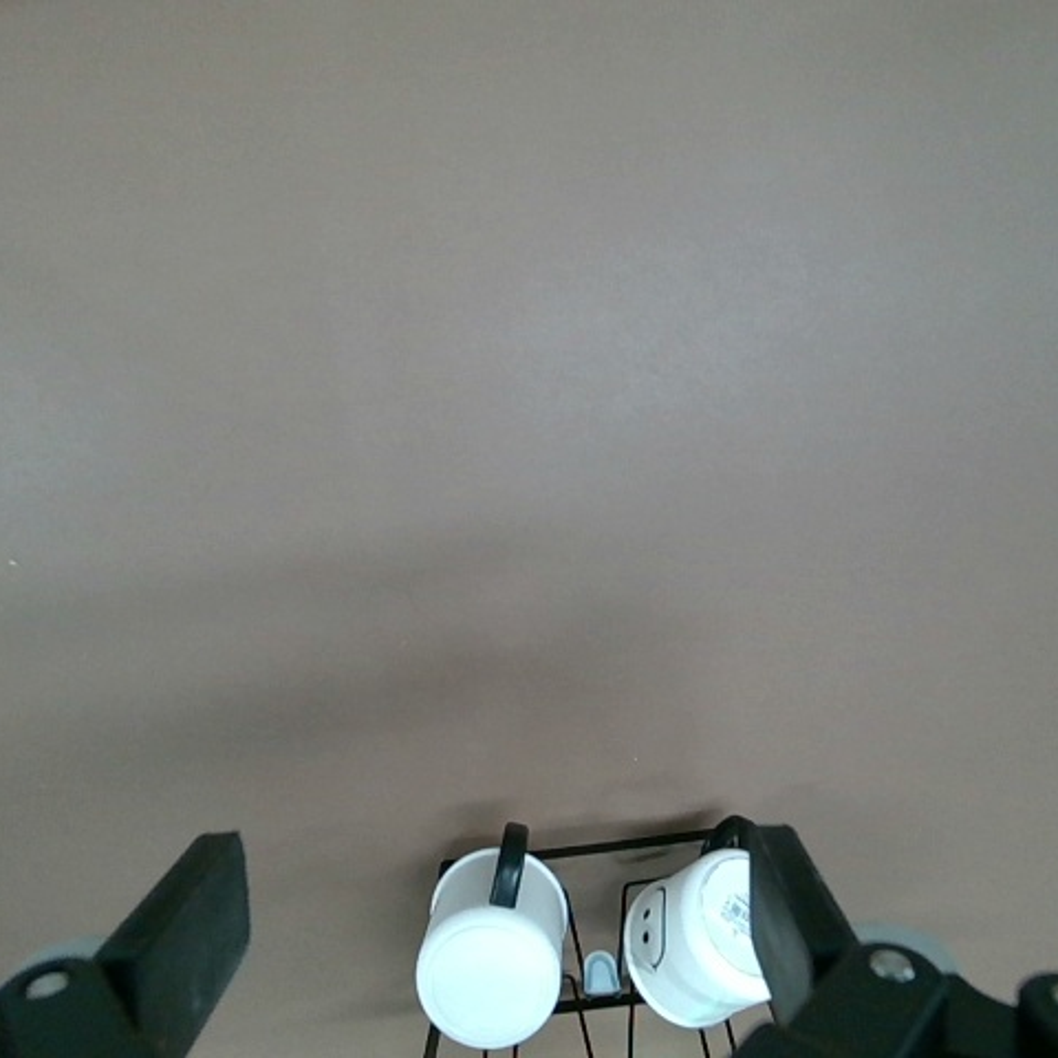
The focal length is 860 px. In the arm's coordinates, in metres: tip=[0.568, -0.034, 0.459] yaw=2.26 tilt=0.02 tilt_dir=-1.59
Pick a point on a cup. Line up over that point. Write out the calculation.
Cup: at (490, 957)
Where the gripper would land: (544, 547)
Error right in the picture ≈ -0.033 m
Error up in the picture ≈ -0.222 m
Picture right, in the arm's axes = (cos(yaw), sin(yaw)) = (cos(2.26), sin(2.26)) = (-0.636, 0.772)
Picture up, in the arm's axes = (-sin(yaw), cos(yaw)) = (-0.772, -0.636)
Move = error right × picture right + error up × picture up = -0.033 × (-0.636, 0.772) + (-0.222) × (-0.772, -0.636) = (0.192, 0.116) m
Goal = tip + move = (0.568, -0.034) + (0.192, 0.116) = (0.760, 0.082) m
Distance to move = √(0.192² + 0.116²) = 0.224 m
Already lined up (within 0.02 m)? 0.224 ≥ 0.02, so no
